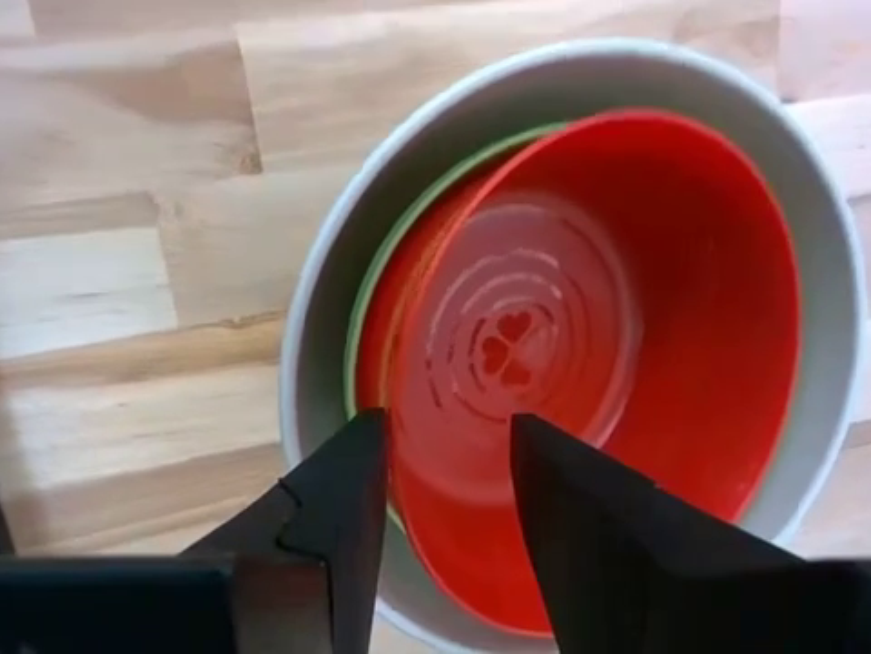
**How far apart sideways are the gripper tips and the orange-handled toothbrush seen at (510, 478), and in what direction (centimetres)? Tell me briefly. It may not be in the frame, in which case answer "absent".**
absent

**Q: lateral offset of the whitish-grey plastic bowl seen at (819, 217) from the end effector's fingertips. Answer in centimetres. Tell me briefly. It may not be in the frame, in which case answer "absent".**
Something like 10.8 centimeters to the right.

